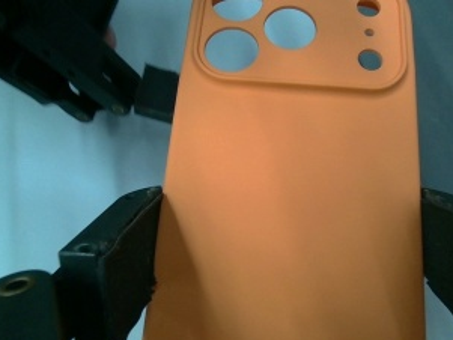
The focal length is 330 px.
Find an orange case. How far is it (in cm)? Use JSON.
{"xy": [289, 245], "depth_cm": 8.0}
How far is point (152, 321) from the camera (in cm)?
7.8
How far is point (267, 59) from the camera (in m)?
0.088
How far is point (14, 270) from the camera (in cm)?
15.1
